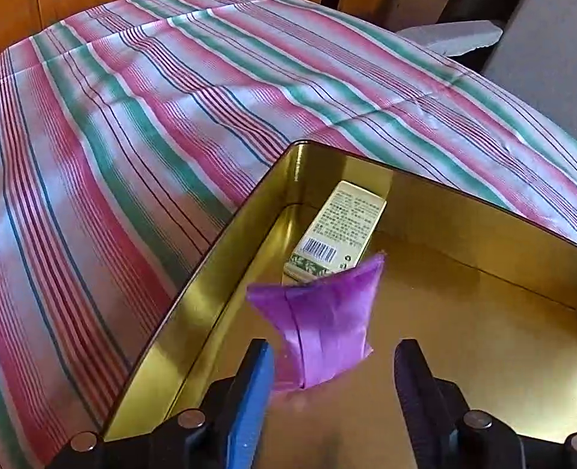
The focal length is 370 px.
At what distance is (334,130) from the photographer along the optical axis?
0.293 m

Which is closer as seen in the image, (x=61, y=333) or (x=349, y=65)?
(x=61, y=333)

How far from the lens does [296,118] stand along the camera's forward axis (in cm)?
29.9

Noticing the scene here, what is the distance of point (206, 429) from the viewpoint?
75 mm

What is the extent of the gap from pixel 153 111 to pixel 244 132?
85mm

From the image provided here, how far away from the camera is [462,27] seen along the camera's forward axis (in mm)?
614

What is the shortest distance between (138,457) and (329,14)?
21.27 inches

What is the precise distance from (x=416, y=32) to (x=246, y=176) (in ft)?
1.549

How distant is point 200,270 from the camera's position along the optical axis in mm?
142

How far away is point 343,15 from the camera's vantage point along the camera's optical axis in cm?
45.6

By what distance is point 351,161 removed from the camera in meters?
0.202

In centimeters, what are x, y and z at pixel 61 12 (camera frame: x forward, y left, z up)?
(48.4, 42.3, 39.6)

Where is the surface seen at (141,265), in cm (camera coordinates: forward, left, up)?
(20.0, 8.5, -1.7)

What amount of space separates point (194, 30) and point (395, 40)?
0.258 meters

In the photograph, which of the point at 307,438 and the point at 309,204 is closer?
the point at 307,438

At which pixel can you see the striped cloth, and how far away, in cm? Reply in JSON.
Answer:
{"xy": [112, 142], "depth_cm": 26.0}

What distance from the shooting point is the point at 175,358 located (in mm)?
143

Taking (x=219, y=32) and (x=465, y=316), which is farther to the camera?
(x=219, y=32)
